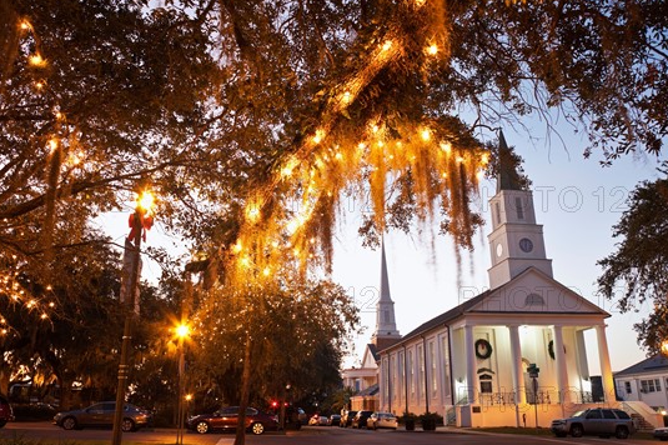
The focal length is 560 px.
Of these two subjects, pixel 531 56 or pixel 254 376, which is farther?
pixel 254 376

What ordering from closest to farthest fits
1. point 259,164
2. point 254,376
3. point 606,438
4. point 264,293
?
1. point 259,164
2. point 264,293
3. point 254,376
4. point 606,438

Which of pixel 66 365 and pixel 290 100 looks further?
pixel 66 365

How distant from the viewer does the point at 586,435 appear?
98.7ft

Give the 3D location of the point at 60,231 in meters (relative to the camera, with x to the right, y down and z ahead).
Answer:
(-4.98, 0.17, 10.17)

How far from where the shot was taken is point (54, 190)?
5.76 metres

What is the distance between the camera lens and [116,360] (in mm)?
34672

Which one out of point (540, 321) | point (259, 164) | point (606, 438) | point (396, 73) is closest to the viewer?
point (396, 73)

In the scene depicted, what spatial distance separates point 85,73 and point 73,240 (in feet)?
12.3

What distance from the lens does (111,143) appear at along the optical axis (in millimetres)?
9107

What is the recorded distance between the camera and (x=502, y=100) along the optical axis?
680 cm

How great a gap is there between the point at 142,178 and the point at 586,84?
719cm

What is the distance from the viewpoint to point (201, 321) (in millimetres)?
10344

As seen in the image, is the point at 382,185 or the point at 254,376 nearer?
the point at 382,185

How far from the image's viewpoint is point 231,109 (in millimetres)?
7985

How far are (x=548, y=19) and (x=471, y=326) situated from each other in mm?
40332

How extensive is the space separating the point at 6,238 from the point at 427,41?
7.12 m

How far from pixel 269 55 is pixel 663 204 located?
9.55 metres

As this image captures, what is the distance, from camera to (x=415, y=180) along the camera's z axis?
565 cm

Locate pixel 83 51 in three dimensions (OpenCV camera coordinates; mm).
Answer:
(-3385, -2297, 7581)

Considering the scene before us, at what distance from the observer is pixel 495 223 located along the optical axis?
2097 inches

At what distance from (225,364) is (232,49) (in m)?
14.0

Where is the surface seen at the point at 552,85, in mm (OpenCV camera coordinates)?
(2149, -1344, 5551)
